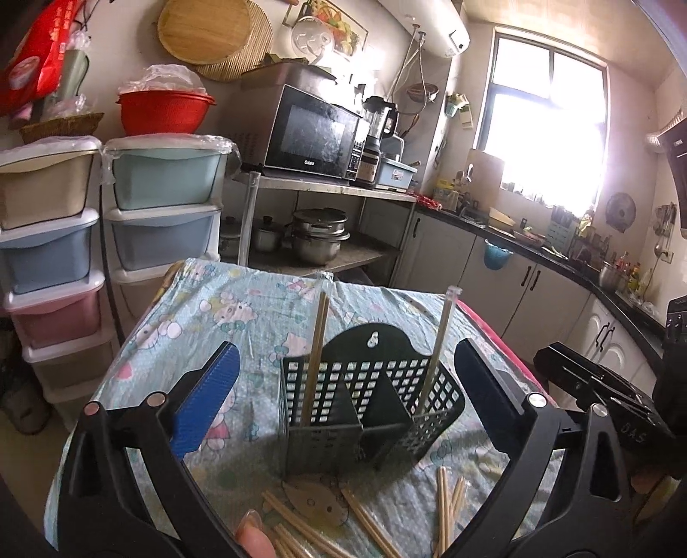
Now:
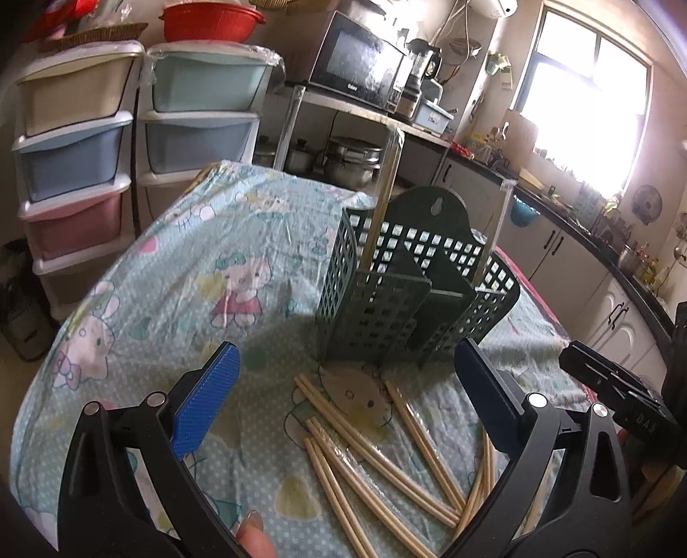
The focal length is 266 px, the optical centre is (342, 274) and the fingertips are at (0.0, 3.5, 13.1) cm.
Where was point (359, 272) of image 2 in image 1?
[294, 429]
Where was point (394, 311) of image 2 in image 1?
[336, 445]
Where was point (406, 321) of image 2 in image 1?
[351, 447]
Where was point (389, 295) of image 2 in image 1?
[327, 438]
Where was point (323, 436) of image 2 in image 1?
[288, 537]
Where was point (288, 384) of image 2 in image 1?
[257, 498]
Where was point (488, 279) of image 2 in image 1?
[431, 397]
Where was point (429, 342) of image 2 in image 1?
[379, 454]
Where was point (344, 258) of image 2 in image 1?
[287, 403]
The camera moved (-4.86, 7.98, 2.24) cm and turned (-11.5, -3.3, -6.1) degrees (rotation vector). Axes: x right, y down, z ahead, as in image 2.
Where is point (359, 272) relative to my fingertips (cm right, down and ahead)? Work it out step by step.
In image 1: (294, 429)
Lens distortion: too large to triangulate
Estimated depth ≈ 17.7 cm
Right of the camera = (x - centre x) * depth / focal length = (359 - 342) * 17.7 / 266 = 1.1 cm
Down from the camera = (y - centre y) * depth / focal length = (272 - 274) * 17.7 / 266 = -0.1 cm
Offset = (right, down, depth) - fingertips = (1.1, -0.1, 17.7) - (0.0, 3.5, 13.1) = (1.1, -3.6, 4.6) cm
Between the fingers? no
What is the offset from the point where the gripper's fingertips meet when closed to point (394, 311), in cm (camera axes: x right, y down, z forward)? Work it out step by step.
In image 1: (336, 445)
Lens distortion: too large to triangulate
Estimated depth ≈ 20.5 cm
Right of the camera = (x - centre x) * depth / focal length = (394 - 342) * 20.5 / 266 = 4.0 cm
Down from the camera = (y - centre y) * depth / focal length = (311 - 274) * 20.5 / 266 = 2.9 cm
Offset = (right, down, depth) - fingertips = (4.0, 2.9, 20.5) - (0.0, 3.5, 13.1) = (4.0, -0.6, 7.4) cm
Between the fingers? no
